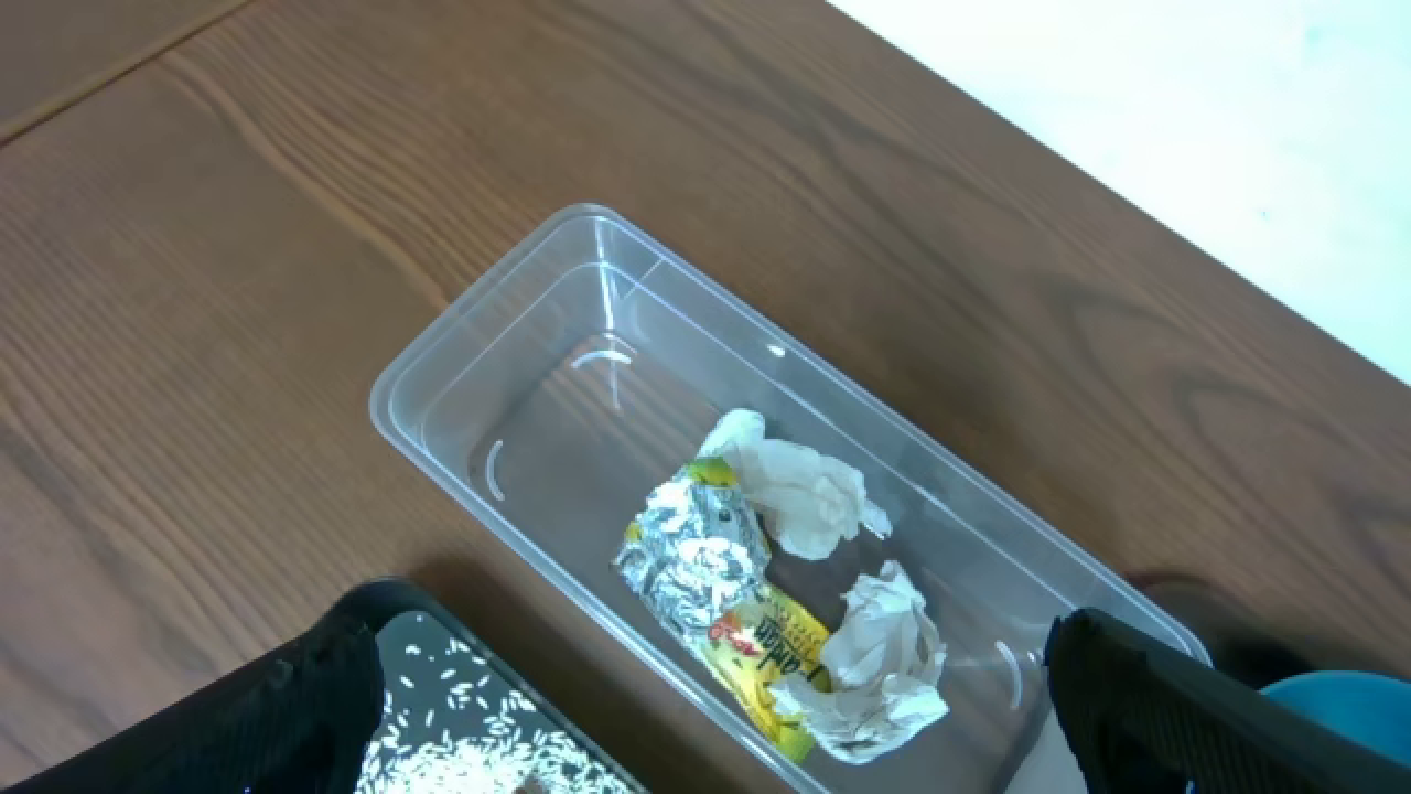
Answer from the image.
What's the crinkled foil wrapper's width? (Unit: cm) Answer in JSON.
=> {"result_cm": 6.6}
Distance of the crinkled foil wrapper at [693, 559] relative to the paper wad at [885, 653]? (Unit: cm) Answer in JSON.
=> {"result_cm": 9.5}
